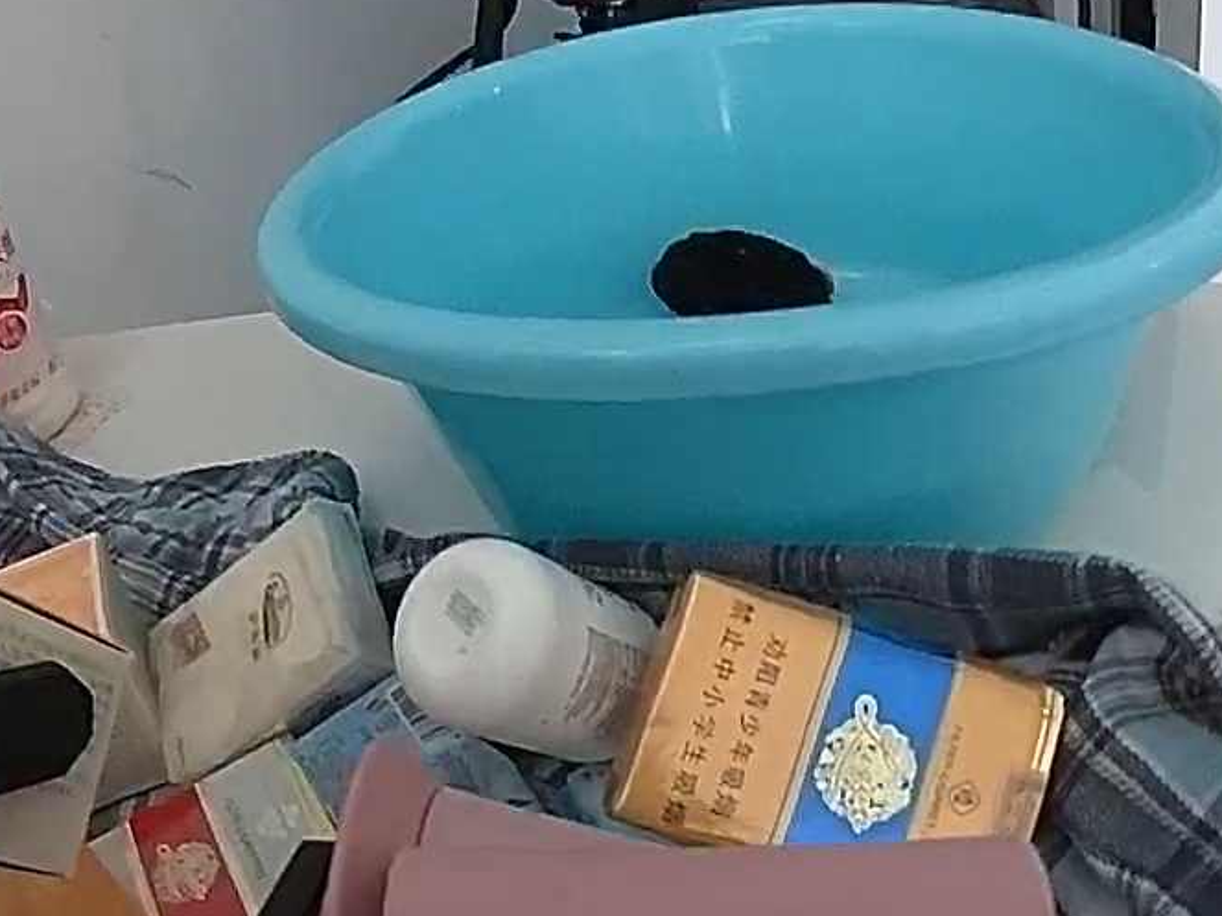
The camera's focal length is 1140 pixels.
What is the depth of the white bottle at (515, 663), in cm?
22.6
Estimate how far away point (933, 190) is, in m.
0.426
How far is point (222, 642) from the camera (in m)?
0.303
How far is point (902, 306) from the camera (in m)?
0.215
